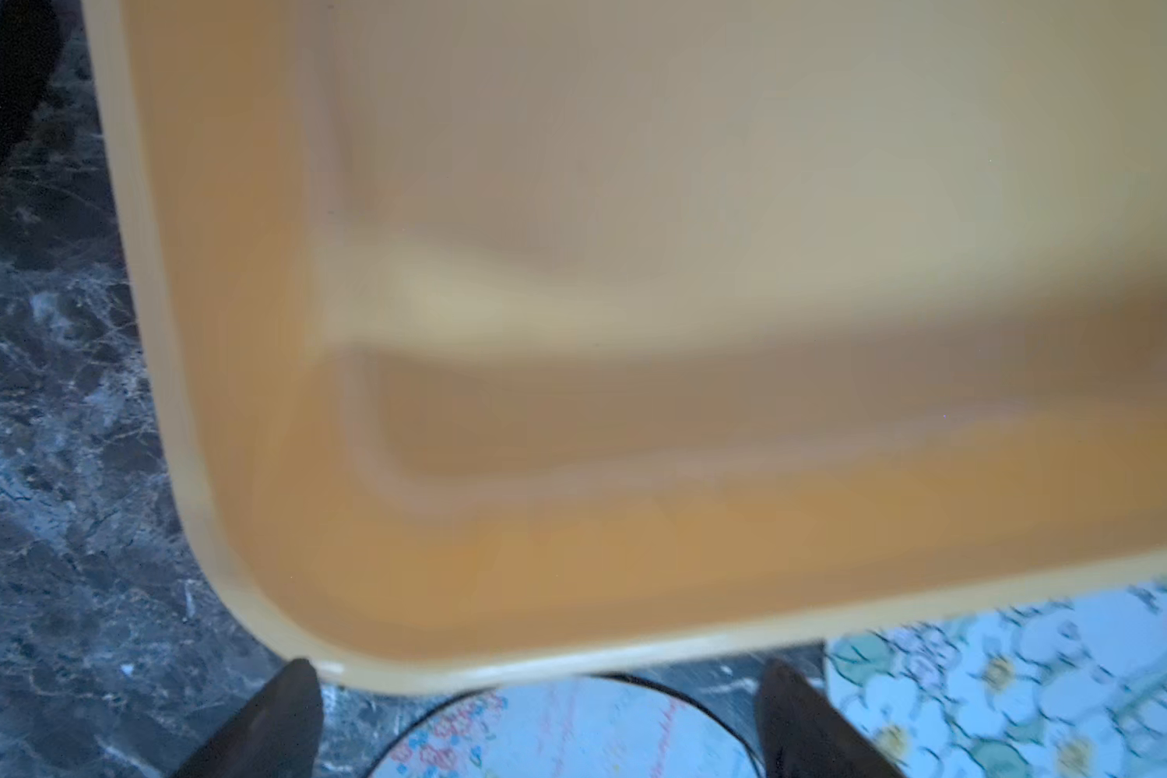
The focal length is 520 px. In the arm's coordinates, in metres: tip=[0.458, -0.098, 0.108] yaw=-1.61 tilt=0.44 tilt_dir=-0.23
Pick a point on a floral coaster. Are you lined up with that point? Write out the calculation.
Floral coaster: at (1058, 716)
Spot straight below the gripper: (527, 595)
Gap right in the picture ≈ 0.215 m
Gap up in the picture ≈ -0.076 m
Picture right, in the arm's axes = (cos(yaw), sin(yaw)) = (cos(-1.61), sin(-1.61)) = (-0.039, -0.999)
Picture up, in the arm's axes = (-sin(yaw), cos(yaw)) = (0.999, -0.039)
Move = gap right × picture right + gap up × picture up = 0.215 × (-0.039, -0.999) + (-0.076) × (0.999, -0.039) = (-0.084, -0.212) m
New position = tip + move = (0.458, -0.098) + (-0.084, -0.212) = (0.374, -0.310) m
Distance to move = √((-0.084)² + (-0.212)²) = 0.228 m
Lined up (within 0.02 m)? 0.228 ≥ 0.02, so no
